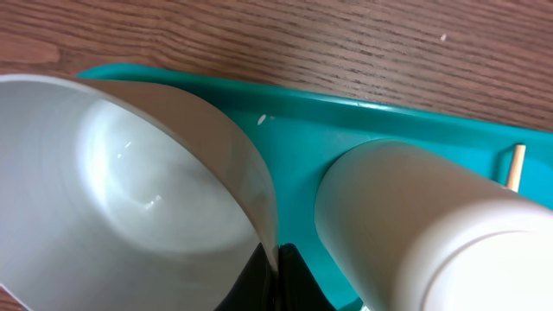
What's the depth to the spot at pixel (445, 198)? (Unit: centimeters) approx. 8 cm
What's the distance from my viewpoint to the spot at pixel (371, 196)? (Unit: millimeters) approx. 105 mm
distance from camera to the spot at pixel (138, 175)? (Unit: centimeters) approx. 14 cm
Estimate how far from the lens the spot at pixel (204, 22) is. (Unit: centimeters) approx. 14 cm
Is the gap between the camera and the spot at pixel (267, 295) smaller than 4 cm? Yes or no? no
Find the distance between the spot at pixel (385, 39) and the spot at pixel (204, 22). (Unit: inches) approx. 4 in
